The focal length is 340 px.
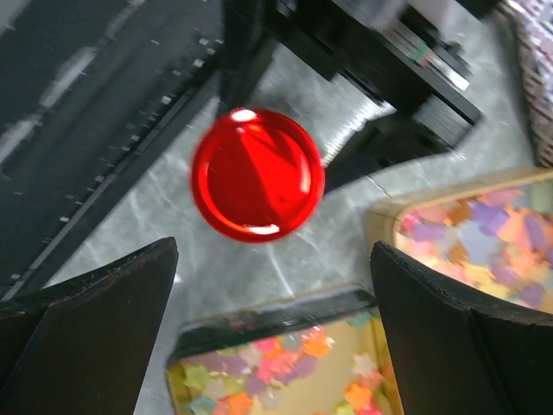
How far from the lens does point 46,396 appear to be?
7.0 cm

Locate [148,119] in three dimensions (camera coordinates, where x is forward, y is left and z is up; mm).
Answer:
(264, 105, 67)

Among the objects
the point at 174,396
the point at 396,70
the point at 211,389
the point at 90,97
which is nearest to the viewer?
the point at 396,70

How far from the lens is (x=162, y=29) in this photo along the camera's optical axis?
25.8 centimetres

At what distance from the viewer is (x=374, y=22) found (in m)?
0.078

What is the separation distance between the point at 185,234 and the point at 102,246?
65 millimetres

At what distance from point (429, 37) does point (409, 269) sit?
8.2cm

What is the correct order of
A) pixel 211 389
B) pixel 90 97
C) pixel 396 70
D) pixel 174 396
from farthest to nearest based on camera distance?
1. pixel 211 389
2. pixel 90 97
3. pixel 174 396
4. pixel 396 70

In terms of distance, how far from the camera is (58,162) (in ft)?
0.840

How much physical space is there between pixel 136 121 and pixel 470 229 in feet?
0.984

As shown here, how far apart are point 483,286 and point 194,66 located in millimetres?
316

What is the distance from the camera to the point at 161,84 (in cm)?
26.3

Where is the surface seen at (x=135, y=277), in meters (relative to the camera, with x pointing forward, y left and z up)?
(0.108, 0.047, -0.023)

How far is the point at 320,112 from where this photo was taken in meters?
0.284

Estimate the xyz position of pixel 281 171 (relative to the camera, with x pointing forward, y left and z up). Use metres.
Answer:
(0.158, 0.001, 0.016)

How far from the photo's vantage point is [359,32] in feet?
0.408

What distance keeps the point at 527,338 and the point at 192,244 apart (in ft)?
0.824

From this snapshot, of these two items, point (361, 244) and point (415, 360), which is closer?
point (415, 360)

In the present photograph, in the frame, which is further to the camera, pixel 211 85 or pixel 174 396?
pixel 211 85

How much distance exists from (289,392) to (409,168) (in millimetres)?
222

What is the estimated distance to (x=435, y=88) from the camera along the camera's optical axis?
0.394 feet

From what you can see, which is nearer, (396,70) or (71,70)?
(396,70)

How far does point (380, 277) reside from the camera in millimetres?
137
